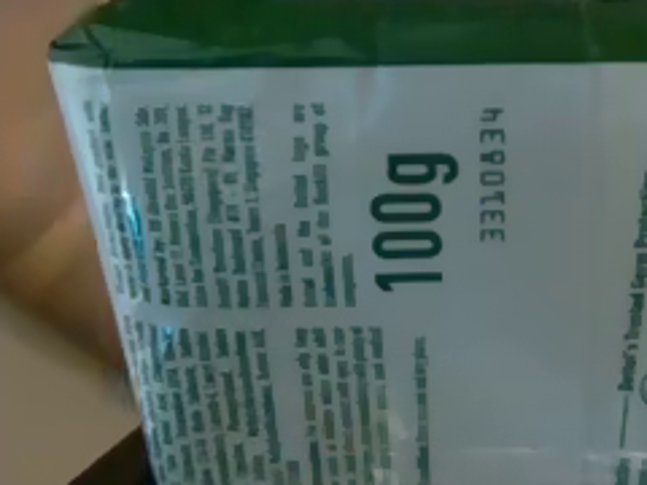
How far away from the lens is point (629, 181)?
0.058m

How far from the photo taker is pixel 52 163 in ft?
0.760

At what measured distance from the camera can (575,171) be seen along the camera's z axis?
0.058 m

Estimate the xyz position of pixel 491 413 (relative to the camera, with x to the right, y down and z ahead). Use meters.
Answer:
(0.013, 0.013, 0.068)

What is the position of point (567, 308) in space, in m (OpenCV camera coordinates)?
(0.018, 0.005, 0.063)

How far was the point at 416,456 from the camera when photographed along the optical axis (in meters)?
0.071

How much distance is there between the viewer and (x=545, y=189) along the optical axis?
59 millimetres

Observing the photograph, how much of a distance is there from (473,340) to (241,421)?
20 millimetres

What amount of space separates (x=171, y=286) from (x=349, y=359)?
0.014m

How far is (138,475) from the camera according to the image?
79mm

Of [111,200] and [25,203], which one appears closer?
[111,200]

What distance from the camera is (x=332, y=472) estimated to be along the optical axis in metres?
0.072

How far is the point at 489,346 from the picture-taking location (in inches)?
2.58

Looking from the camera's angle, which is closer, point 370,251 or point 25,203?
point 370,251

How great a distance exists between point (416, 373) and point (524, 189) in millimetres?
17

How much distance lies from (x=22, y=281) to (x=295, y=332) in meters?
0.201

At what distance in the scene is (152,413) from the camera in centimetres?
7.3

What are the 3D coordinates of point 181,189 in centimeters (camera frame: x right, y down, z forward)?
(-1.0, -0.4, 6.2)

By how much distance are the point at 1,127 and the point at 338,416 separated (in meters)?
0.183
